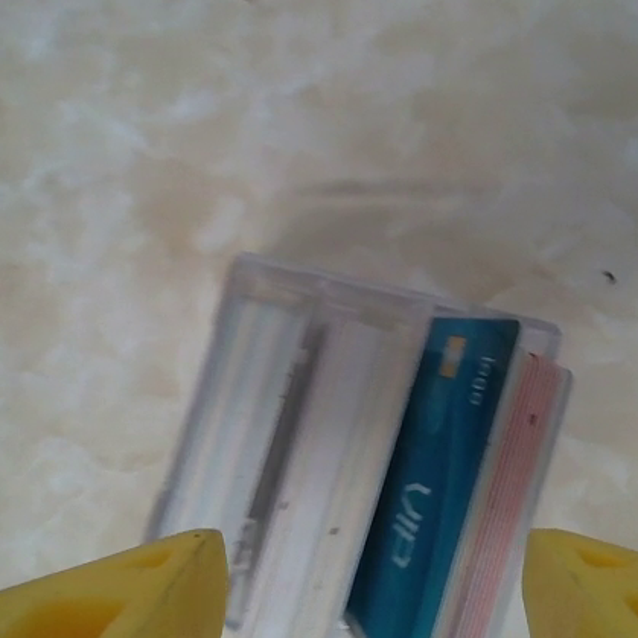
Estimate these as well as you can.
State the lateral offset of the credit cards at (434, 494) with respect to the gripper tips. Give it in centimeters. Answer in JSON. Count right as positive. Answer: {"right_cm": 1.5}
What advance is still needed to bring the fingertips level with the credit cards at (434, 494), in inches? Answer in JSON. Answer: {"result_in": 1.7}
